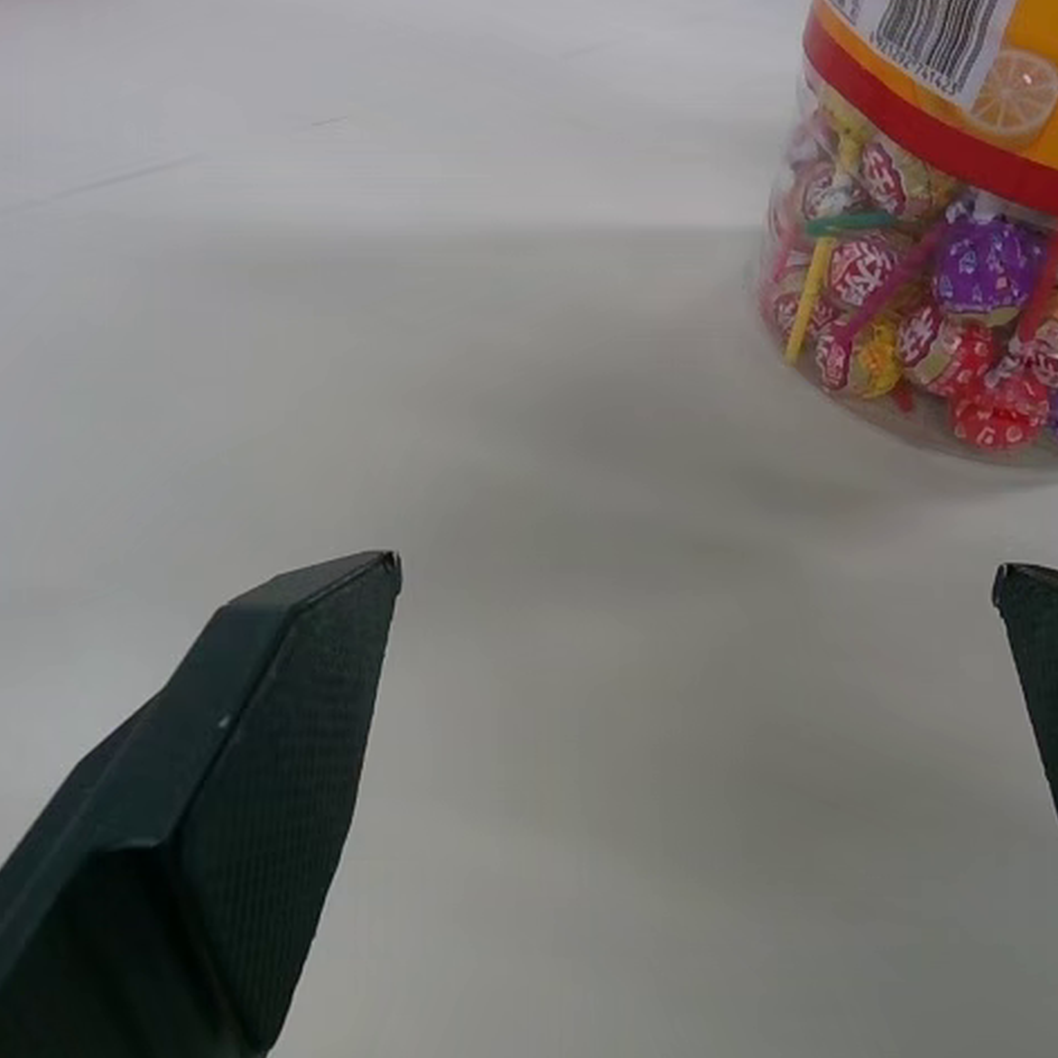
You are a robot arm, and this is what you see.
The true width of the lollipop located at column 989, row 261 is 2.2 cm.
The segment joining the lollipop located at column 989, row 261 and the jar located at column 1041, row 191 has a length of 1.9 cm.
The camera sees the jar at a depth of 17.7 cm.
